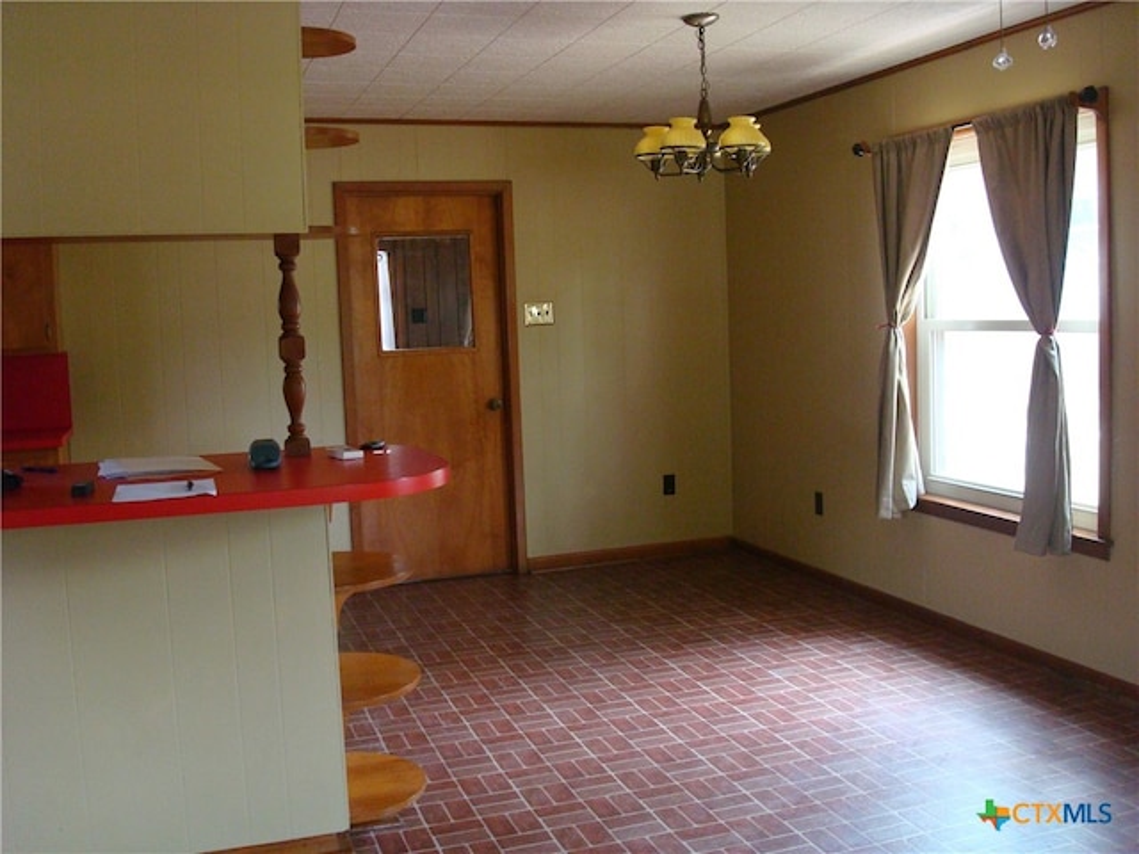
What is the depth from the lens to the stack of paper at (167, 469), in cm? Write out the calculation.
Edges: (98, 470), (216, 465)
Physical span parallel to the image plane ≈ 31.4 cm
Span in pixels = √((216 − 98)² + (470 − 465)²) = 118 px
Focal length ≈ 1170 px
Distance = focal length × physical span / span in pixels = 1170 × 31.4 / 118 = 311.3 cm
